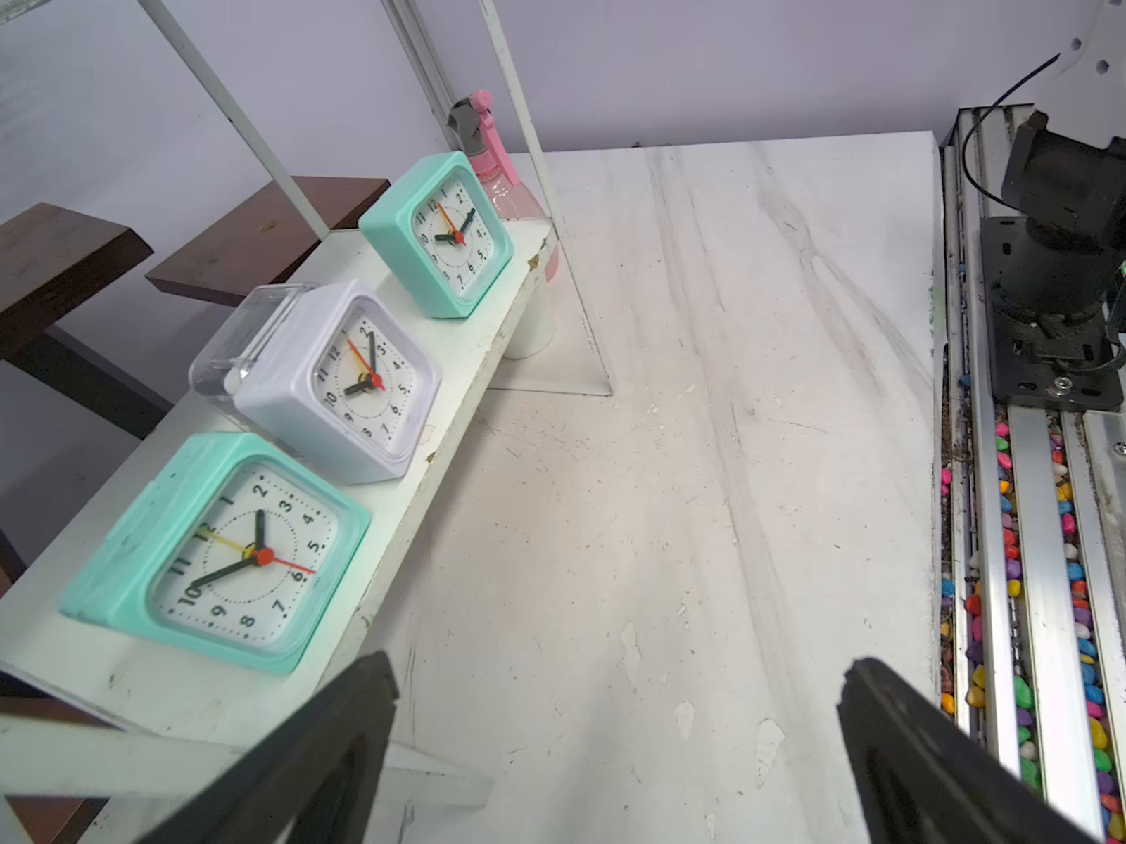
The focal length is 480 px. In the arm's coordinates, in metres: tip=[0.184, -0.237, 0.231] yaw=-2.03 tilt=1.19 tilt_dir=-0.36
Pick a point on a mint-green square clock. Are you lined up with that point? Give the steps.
Mint-green square clock: at (431, 226)
Going straight down, the gripper lands at: (720, 785)
Gap right in the picture ≈ -0.101 m
Gap up in the picture ≈ 0.201 m
Picture right, in the arm's axes = (cos(yaw), sin(yaw)) = (cos(-2.03), sin(-2.03)) = (-0.443, -0.896)
Picture up, in the arm's axes = (-sin(yaw), cos(yaw)) = (0.896, -0.443)
Move = gap right * picture right + gap up * picture up = -0.101 * (-0.443, -0.896) + 0.201 * (0.896, -0.443) = (0.225, 0.001) m
Goal = tip + move = (0.184, -0.237) + (0.225, 0.001) = (0.409, -0.236) m
Length of the move = sqrt(0.225^2 + 0.001^2) = 0.225 m
Lined up (within 0.02 m)? 0.225 >= 0.02, so no
